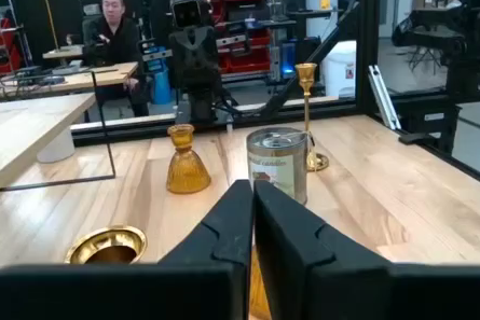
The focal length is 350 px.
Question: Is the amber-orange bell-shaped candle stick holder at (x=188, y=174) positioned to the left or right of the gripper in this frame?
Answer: left

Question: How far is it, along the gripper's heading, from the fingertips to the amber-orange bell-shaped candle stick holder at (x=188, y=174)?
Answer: 36.6 centimetres

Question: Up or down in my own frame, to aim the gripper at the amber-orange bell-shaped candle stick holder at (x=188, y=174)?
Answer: down

